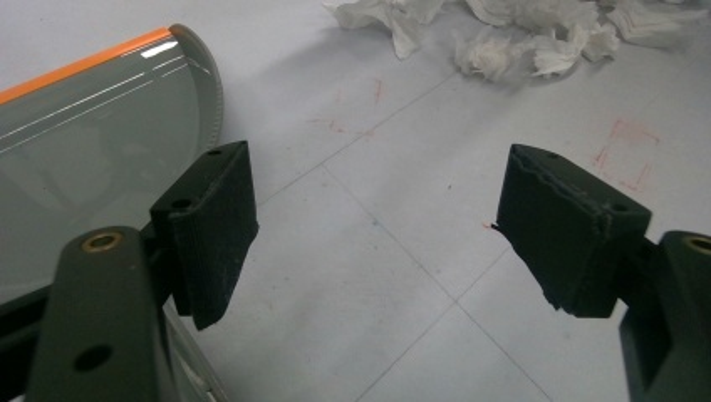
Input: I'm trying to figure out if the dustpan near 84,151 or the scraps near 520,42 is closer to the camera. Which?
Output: dustpan
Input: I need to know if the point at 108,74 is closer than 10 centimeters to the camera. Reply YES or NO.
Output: NO
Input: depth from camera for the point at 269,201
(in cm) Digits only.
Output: 17.7
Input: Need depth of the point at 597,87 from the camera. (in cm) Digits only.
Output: 22.3
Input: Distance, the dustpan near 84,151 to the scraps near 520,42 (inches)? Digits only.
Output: 10.4
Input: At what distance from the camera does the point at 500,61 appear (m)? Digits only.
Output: 0.230
